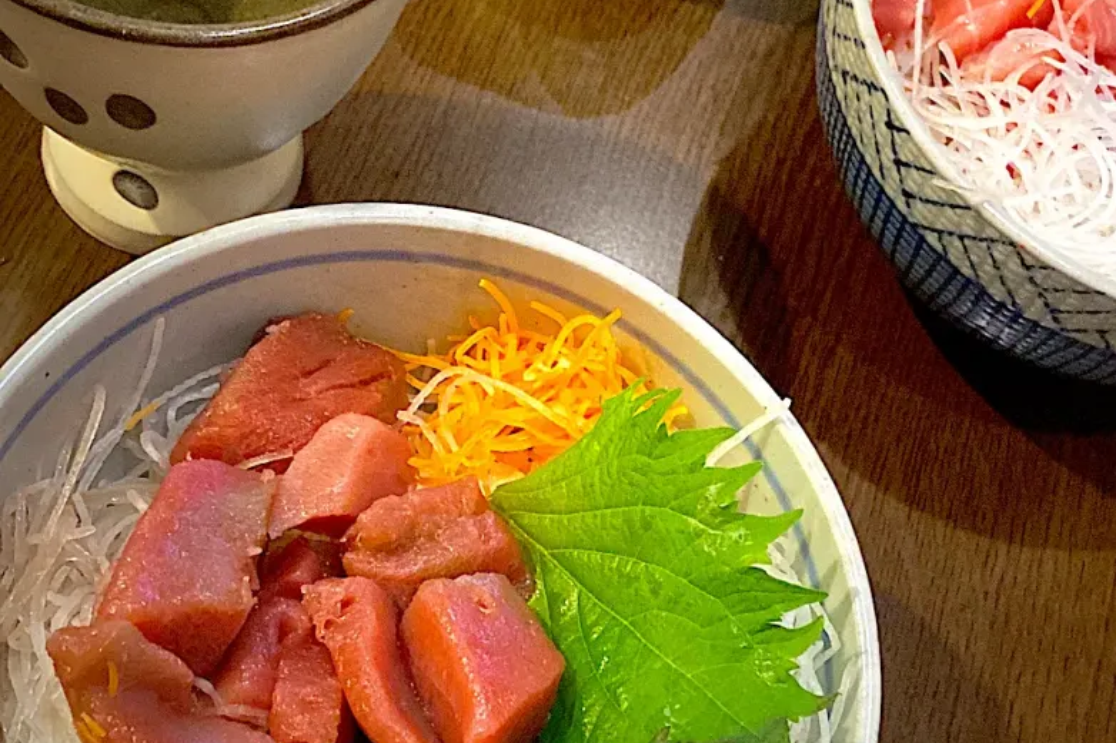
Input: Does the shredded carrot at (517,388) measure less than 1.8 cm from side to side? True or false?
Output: False
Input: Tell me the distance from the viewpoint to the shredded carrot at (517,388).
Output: Approx. 35.8 cm
